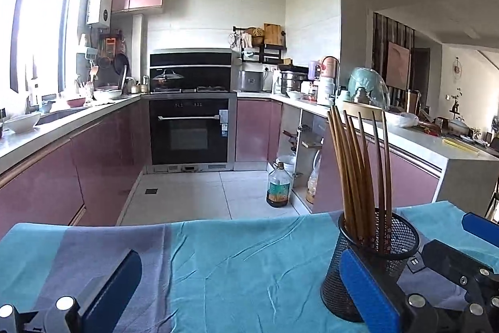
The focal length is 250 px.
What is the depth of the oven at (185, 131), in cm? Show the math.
Physical size ≈ 84.4 cm
Edge pixels: (150, 131), (235, 131)
Apparent size = 235 − 150 = 85 px
Depth = focal length × physical size / apparent size = 250 × 84.4 / 85 = 248.2 cm
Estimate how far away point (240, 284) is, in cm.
28.2
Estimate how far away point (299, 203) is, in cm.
185.2
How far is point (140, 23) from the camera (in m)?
2.20
